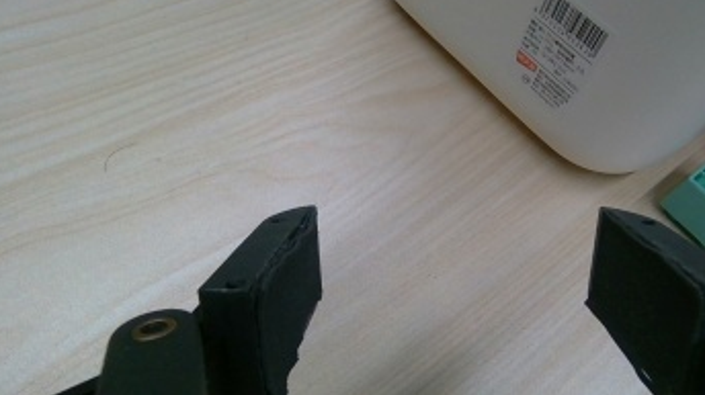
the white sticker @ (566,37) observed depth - 14 centimetres
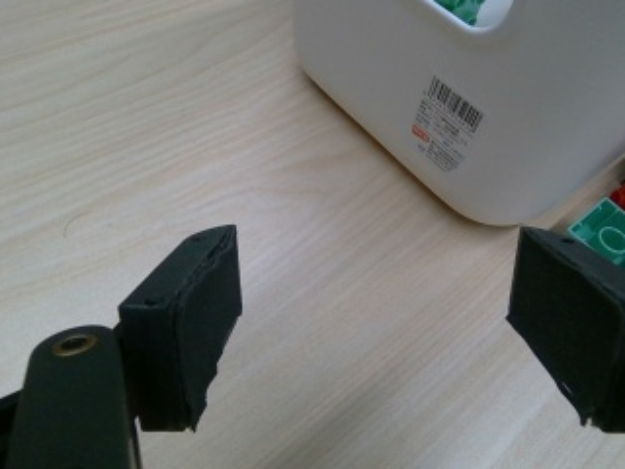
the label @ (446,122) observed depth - 16 centimetres
